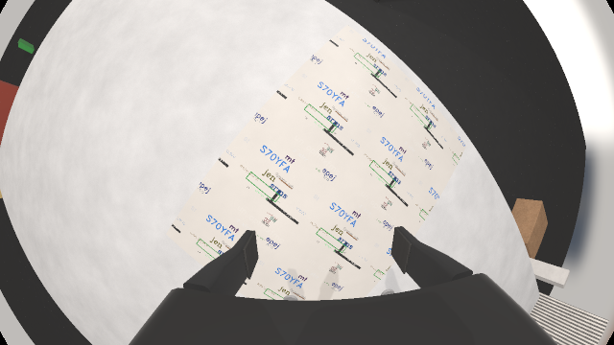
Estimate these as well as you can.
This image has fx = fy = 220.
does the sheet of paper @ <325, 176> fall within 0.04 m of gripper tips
Nope
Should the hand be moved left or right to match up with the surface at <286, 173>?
That's left.
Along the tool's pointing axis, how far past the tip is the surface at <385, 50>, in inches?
Around 4.3 in to go.
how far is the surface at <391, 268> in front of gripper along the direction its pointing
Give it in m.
0.067 m forward.
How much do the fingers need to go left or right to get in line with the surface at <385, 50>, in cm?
From here, 7.6 cm right.
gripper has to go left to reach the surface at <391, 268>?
Nope
